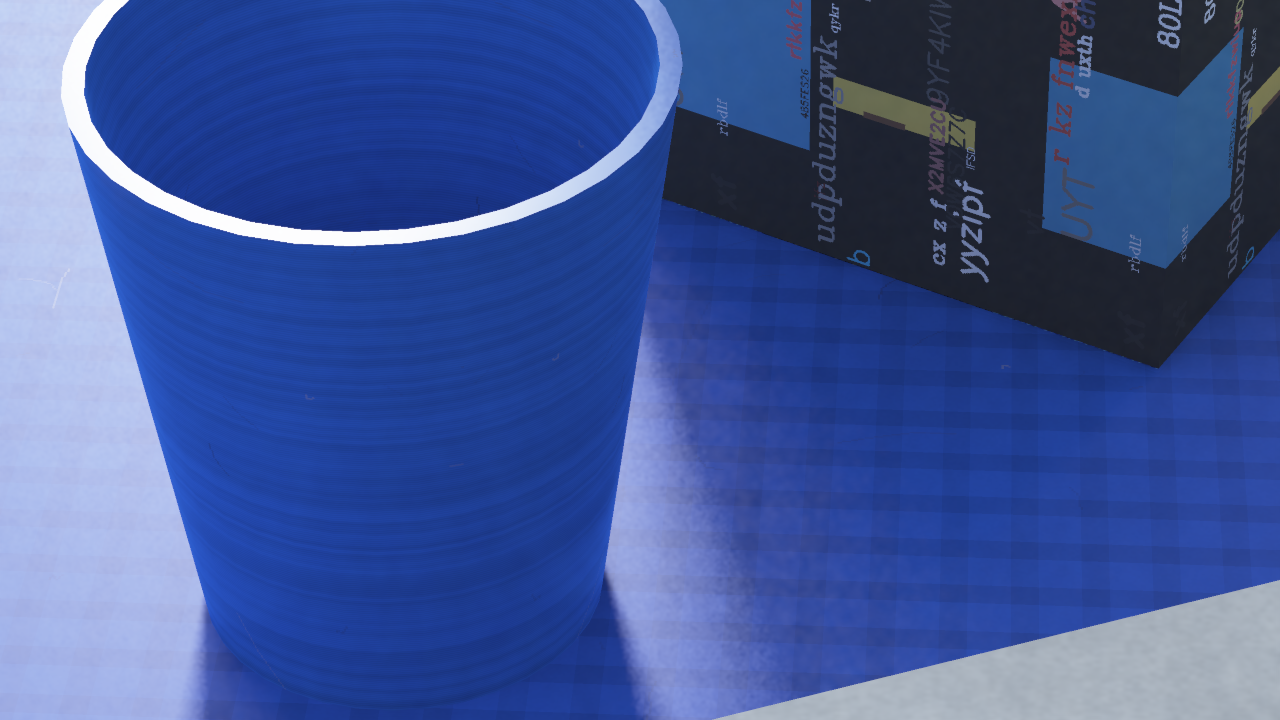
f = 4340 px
Measure the straight-line distance from the spot at (871, 180) to the cup at (386, 367).
1: 0.140 meters 2: 0.412 meters 3: 0.240 meters
Answer:
1
Estimate the distance between the camera and the cup at (386, 367).
1: 0.559 meters 2: 0.381 meters 3: 0.177 meters 4: 0.259 meters
Answer:
1
Tell me which of the spot at (871, 180) and the spot at (509, 366) sits nearer to the lens.
1: the spot at (871, 180) 2: the spot at (509, 366)
Answer:
2
How far away from the viewer does the spot at (314, 310) sit?
1: 1.212 meters 2: 0.552 meters 3: 2.662 meters
Answer:
2
